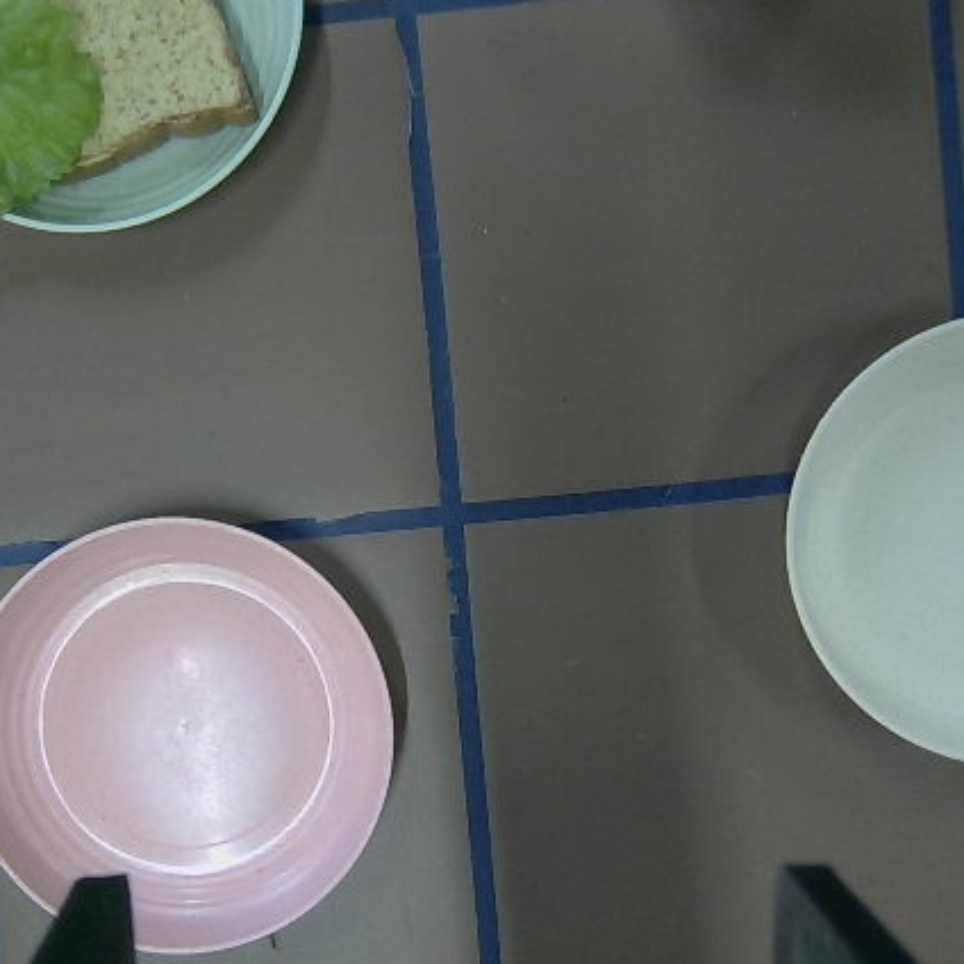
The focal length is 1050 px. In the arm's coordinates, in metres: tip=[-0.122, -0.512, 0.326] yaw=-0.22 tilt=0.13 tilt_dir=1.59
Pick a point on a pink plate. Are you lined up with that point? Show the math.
Pink plate: at (173, 699)
Going straight down, the gripper lands at: (421, 644)
Error right in the picture ≈ -0.119 m
Error up in the picture ≈ -0.024 m
Picture right, in the arm's axes = (cos(yaw), sin(yaw)) = (cos(-0.22), sin(-0.22)) = (0.976, -0.218)
Picture up, in the arm's axes = (-sin(yaw), cos(yaw)) = (0.218, 0.976)
Move = error right * picture right + error up * picture up = -0.119 * (0.976, -0.218) + (-0.024) * (0.218, 0.976) = (-0.121, 0.003) m
New position = tip + move = (-0.122, -0.512) + (-0.121, 0.003) = (-0.243, -0.509) m
Length of the move = sqrt((-0.121)^2 + 0.003^2) = 0.121 m
Lined up (within 0.02 m)? 0.121 >= 0.02, so no
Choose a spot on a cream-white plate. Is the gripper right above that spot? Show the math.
Cream-white plate: at (937, 501)
Going straight down, the gripper lands at: (421, 644)
Error right in the picture ≈ 0.238 m
Error up in the picture ≈ 0.062 m
Picture right, in the arm's axes = (cos(yaw), sin(yaw)) = (cos(-0.22), sin(-0.22)) = (0.976, -0.218)
Picture up, in the arm's axes = (-sin(yaw), cos(yaw)) = (0.218, 0.976)
Move = error right * picture right + error up * picture up = 0.238 * (0.976, -0.218) + 0.062 * (0.218, 0.976) = (0.246, 0.009) m
New position = tip + move = (-0.122, -0.512) + (0.246, 0.009) = (0.124, -0.503) m
Length of the move = sqrt(0.246^2 + 0.009^2) = 0.246 m
Lined up (within 0.02 m)? 0.246 >= 0.02, so no
